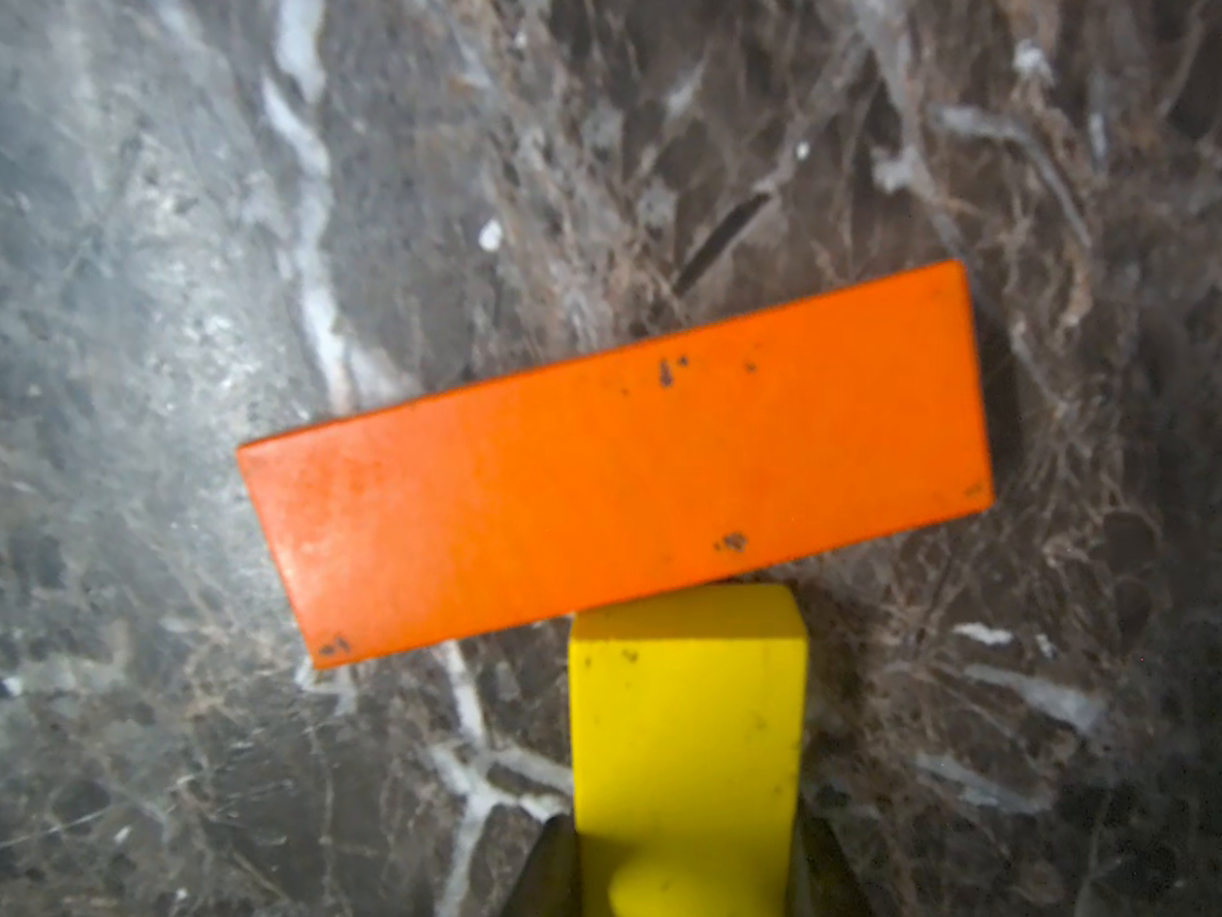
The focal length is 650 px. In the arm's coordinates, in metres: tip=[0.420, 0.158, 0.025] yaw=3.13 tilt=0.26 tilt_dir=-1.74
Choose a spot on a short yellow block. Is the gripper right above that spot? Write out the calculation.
Short yellow block: pixel (691, 667)
Spot straight below the gripper: (675, 847)
Error right in the image ≈ 0.001 m
Error up in the image ≈ 0.031 m
Image right, in the arm's axes = (cos(yaw), sin(yaw)) = (cos(3.13), sin(3.13)) = (-1.000, 0.012)
Image up, in the arm's axes = (-sin(yaw), cos(yaw)) = (-0.012, -1.000)
Move = error right * image right + error up * image up = 0.001 * (-1.000, 0.012) + 0.031 * (-0.012, -1.000) = (-0.001, -0.031) m
New position = tip + move = (0.420, 0.158) + (-0.001, -0.031) = (0.419, 0.127) m
Length of the move = sqrt((-0.001)^2 + (-0.031)^2) = 0.031 m
Lined up (within 0.02 m)? 0.031 >= 0.02, so no
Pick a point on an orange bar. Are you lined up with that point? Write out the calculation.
Orange bar: pixel (677, 461)
Spot straight below the gripper: (675, 847)
Error right in the image ≈ -0.001 m
Error up in the image ≈ 0.055 m
Image right, in the arm's axes = (cos(yaw), sin(yaw)) = (cos(3.13), sin(3.13)) = (-1.000, 0.012)
Image up, in the arm's axes = (-sin(yaw), cos(yaw)) = (-0.012, -1.000)
Move = error right * image right + error up * image up = -0.001 * (-1.000, 0.012) + 0.055 * (-0.012, -1.000) = (0.000, -0.055) m
New position = tip + move = (0.420, 0.158) + (0.000, -0.055) = (0.420, 0.103) m
Length of the move = sqrt(0.000^2 + (-0.055)^2) = 0.055 m
Lined up (within 0.02 m)? 0.055 >= 0.02, so no
